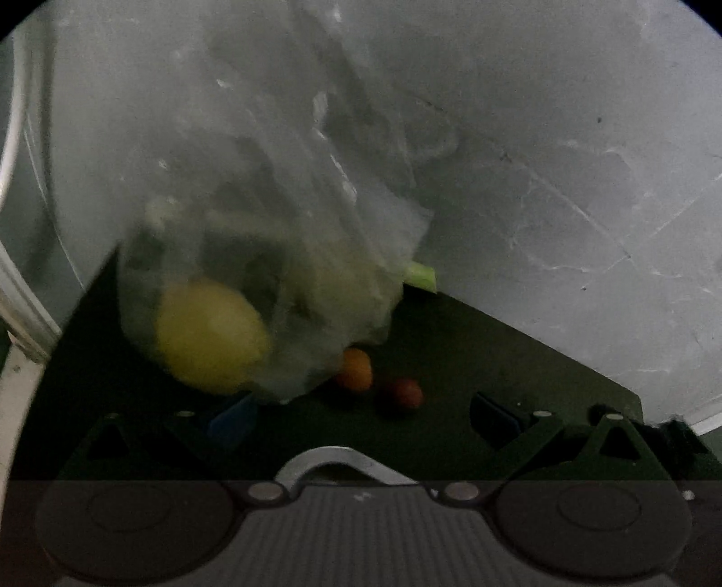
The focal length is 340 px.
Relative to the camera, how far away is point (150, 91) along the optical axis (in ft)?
0.556

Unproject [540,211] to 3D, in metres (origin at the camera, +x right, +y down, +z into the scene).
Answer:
(0.129, -0.073, 0.212)

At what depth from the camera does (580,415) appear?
311 mm

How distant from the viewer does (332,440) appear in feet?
0.661

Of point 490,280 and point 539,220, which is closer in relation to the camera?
point 539,220

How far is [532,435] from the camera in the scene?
0.261 feet

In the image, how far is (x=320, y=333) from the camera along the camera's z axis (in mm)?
178

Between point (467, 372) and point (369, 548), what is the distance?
242 millimetres

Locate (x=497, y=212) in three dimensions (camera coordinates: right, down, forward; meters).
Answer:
(0.098, -0.072, 0.222)

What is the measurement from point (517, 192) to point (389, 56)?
0.123 metres

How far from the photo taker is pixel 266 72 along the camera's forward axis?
13.6cm

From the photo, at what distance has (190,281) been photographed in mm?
148

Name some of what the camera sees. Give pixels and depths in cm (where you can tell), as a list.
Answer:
- yellow fruit [212, 334]: 14.7 cm
- green stalk [420, 276]: 27.3 cm
- steel tray [334, 458]: 18.0 cm
- small red fruit [406, 393]: 21.4 cm
- clear plastic bag [280, 217]
- small orange fruit [357, 368]: 20.4 cm

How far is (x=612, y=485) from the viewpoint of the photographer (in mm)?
47

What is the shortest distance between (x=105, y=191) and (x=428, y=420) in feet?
1.224

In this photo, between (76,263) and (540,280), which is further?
(76,263)

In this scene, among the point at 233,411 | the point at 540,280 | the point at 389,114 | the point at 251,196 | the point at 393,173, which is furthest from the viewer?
the point at 540,280

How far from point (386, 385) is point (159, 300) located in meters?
0.158
